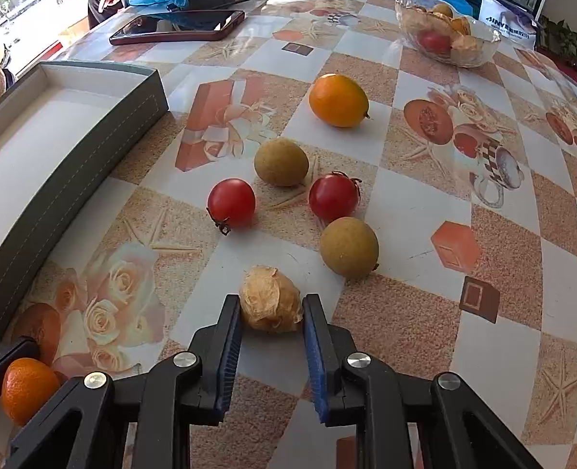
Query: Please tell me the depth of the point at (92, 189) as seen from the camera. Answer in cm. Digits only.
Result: 15.1
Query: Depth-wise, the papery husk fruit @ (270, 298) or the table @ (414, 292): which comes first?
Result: papery husk fruit
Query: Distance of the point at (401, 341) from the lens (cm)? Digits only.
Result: 12.2
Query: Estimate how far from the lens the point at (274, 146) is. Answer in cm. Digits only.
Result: 14.4
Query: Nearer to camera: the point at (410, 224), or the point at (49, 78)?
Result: point at (410, 224)
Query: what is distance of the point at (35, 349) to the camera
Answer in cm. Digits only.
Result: 10.6
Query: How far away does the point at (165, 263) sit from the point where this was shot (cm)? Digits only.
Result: 13.6
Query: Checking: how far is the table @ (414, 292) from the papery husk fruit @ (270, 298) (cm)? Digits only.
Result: 7.2
